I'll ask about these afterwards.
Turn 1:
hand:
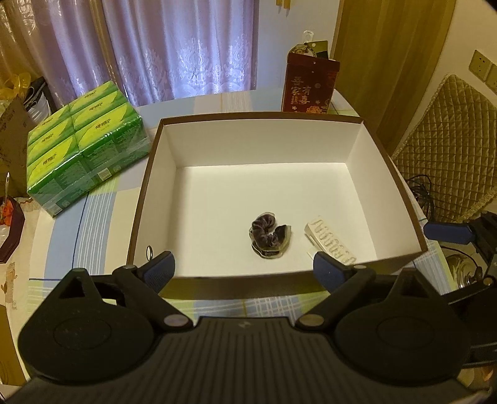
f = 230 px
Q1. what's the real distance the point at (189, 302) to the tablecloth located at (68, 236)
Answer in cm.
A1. 26.4 cm.

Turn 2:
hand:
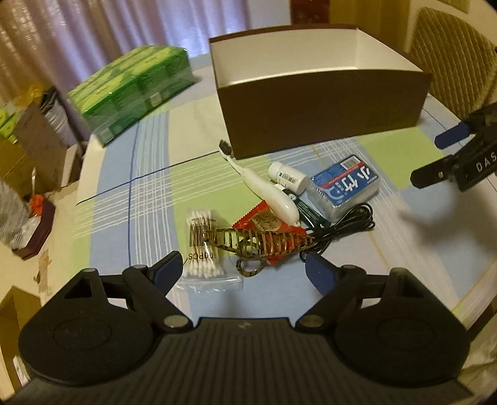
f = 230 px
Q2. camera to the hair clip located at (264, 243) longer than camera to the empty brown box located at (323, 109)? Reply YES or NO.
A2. NO.

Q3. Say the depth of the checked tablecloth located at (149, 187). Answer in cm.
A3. 33.2 cm.

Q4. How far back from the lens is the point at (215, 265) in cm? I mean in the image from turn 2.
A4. 22.7 cm.

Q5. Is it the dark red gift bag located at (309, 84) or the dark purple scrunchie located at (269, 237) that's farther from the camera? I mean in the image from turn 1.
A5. The dark red gift bag.

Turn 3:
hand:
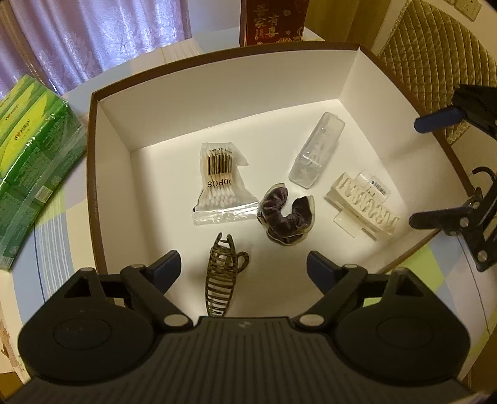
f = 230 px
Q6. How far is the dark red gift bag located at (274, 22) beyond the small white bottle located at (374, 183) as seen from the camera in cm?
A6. 4.5 cm.

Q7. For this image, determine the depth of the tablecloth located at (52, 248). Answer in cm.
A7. 22.8 cm.

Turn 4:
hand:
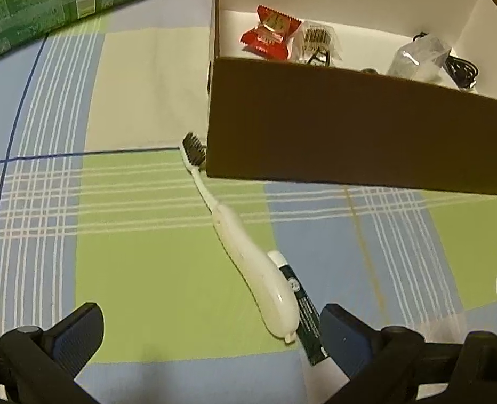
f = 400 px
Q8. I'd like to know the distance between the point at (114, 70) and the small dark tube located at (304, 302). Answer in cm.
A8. 28.0 cm.

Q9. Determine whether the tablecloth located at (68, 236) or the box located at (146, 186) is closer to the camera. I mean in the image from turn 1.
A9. The box.

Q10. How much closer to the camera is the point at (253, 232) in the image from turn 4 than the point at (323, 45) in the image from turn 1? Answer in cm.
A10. 6.9 cm.

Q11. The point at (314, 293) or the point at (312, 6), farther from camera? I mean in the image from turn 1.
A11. The point at (312, 6).

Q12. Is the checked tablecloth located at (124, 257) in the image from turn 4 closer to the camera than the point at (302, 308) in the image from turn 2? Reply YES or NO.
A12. NO.

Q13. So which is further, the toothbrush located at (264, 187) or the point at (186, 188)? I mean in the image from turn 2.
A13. The point at (186, 188).

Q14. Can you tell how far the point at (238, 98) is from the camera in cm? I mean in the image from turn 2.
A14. 25.3 cm.

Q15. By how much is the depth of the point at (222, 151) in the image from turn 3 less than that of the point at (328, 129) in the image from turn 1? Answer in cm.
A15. 10.9 cm.

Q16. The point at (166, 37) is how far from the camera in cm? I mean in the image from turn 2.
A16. 115.7 cm.

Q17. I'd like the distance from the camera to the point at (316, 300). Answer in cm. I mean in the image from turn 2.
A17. 20.9 cm.

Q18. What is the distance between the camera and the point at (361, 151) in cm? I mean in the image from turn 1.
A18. 36.3 cm.

